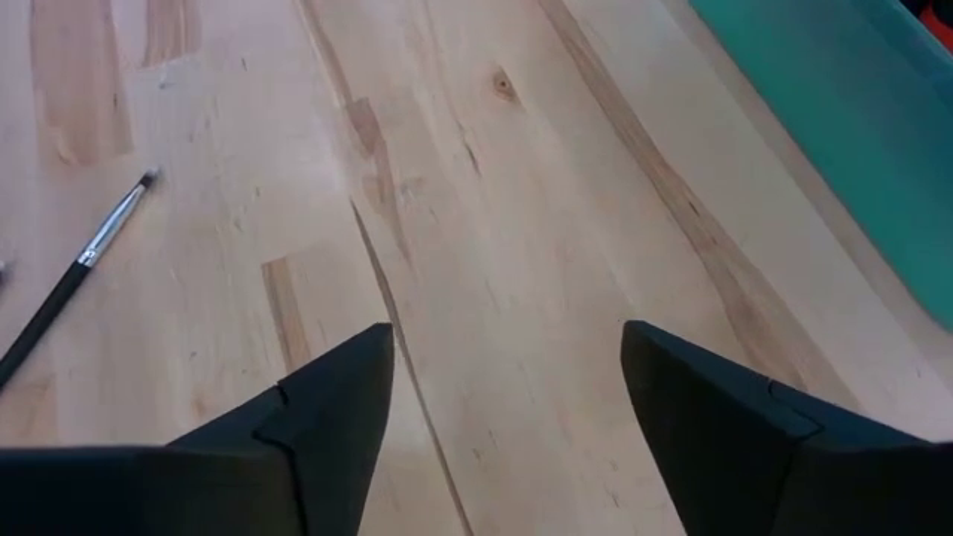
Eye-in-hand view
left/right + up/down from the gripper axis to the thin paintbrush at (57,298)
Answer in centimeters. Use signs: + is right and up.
(-18.1, -2.7)
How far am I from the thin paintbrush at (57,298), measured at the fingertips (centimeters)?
20.1
